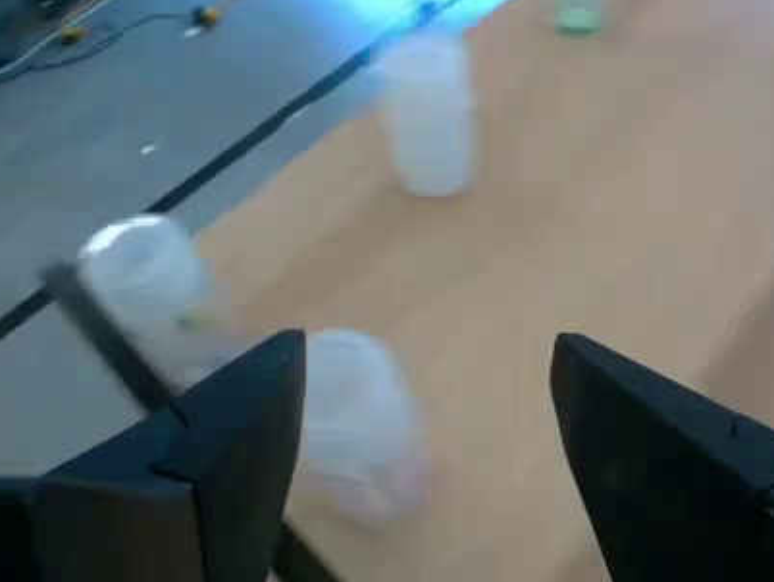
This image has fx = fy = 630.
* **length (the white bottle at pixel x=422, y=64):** 6.7 cm
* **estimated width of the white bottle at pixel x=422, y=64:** 3.4 cm
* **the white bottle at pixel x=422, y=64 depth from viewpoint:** 22.8 cm
